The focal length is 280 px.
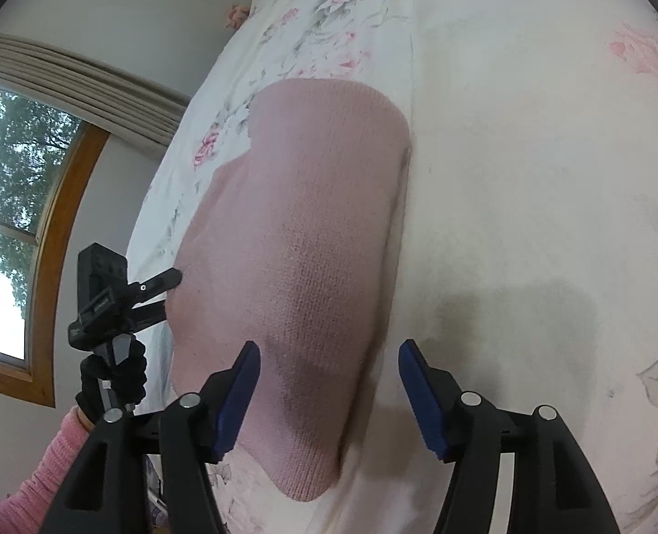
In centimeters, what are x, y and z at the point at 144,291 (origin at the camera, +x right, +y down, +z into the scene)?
(-17.7, 2.3, 22.5)

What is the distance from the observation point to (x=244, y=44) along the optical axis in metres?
0.62

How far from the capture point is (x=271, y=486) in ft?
0.53

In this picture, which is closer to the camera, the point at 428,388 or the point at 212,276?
the point at 428,388

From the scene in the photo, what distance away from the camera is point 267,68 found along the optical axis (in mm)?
431

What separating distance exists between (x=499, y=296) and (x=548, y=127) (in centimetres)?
10.9

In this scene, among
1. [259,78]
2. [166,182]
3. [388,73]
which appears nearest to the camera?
[388,73]

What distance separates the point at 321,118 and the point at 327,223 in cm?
6.6

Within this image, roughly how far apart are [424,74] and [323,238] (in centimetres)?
18.7

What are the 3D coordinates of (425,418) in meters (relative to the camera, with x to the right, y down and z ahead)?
(0.032, 0.050, 0.079)

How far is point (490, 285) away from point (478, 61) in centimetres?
18.5

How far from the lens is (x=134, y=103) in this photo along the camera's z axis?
2.936ft

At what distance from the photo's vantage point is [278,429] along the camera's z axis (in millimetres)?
132

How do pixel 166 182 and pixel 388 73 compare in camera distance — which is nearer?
pixel 388 73

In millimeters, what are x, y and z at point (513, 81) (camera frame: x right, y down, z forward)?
(130, -131, 131)

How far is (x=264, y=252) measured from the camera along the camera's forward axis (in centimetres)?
14.6

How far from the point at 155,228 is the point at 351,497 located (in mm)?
613

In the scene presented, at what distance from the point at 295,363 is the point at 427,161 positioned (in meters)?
0.15

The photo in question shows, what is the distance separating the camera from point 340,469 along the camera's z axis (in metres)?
0.14

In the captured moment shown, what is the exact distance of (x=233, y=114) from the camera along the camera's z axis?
0.45m

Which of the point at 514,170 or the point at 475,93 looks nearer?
the point at 514,170

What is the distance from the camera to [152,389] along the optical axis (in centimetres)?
35.5

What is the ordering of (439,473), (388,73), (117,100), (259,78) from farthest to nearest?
(117,100) > (259,78) > (388,73) > (439,473)
